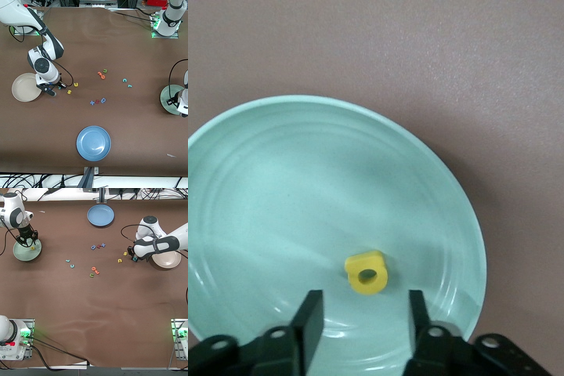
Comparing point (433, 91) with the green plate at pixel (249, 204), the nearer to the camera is point (433, 91).
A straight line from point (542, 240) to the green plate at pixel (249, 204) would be 0.179 m long.
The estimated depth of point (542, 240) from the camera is 0.175 m.
